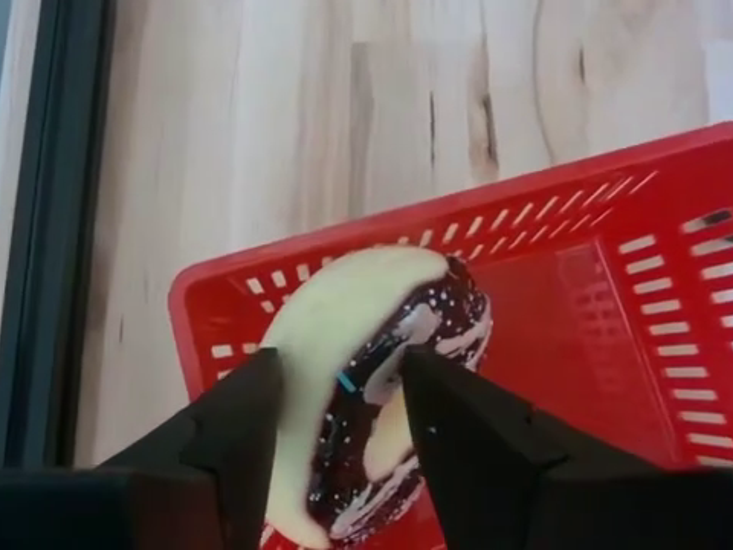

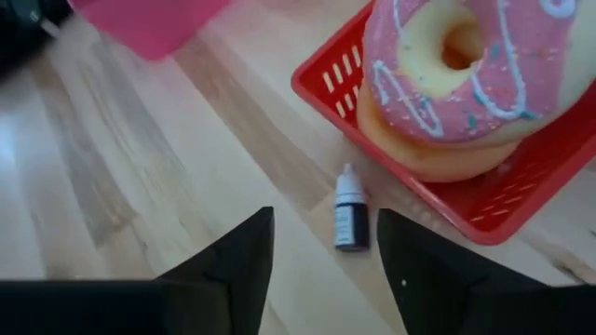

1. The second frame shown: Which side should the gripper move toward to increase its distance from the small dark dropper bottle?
left
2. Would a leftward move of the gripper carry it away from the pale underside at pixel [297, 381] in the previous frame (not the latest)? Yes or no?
no
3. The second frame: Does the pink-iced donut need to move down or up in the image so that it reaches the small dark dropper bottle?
down
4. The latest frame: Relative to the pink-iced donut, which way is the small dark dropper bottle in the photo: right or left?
left
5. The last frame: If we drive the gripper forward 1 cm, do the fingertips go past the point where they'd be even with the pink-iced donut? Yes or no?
no
